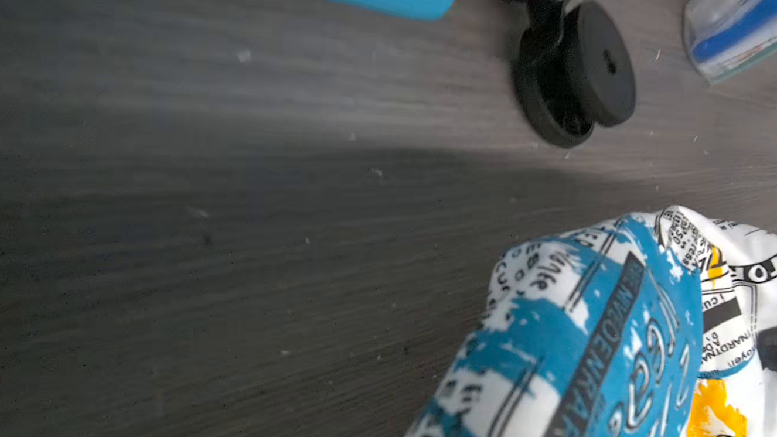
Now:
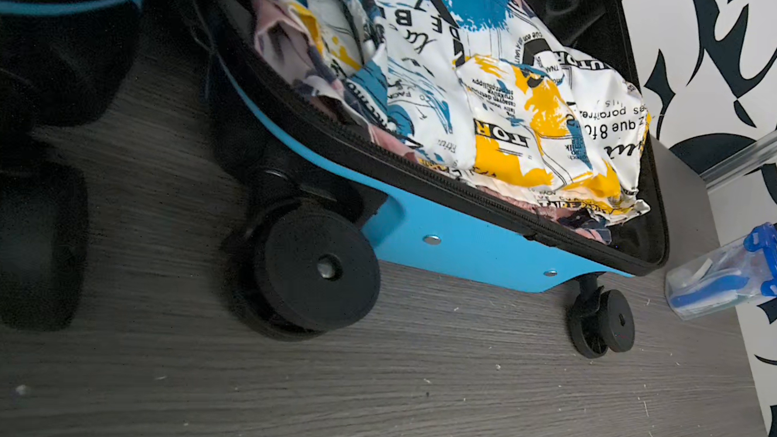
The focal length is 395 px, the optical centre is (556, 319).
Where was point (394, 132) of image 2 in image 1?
out of view
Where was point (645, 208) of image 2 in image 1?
out of view
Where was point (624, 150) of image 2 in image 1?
out of view
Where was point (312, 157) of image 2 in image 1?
out of view
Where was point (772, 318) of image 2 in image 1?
out of view
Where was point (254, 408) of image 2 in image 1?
out of view
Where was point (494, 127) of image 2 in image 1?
out of view
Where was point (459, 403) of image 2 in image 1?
[297, 249]
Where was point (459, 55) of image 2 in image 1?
out of view
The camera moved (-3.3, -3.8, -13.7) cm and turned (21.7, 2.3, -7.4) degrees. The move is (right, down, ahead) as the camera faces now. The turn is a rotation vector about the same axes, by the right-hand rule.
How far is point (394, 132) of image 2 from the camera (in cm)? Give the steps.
Same point in image 1: out of view, so can't triangulate
Depth by eye ≈ 21.0 cm
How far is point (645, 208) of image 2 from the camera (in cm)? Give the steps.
Same point in image 1: out of view, so can't triangulate
Depth by eye ≈ 36.3 cm
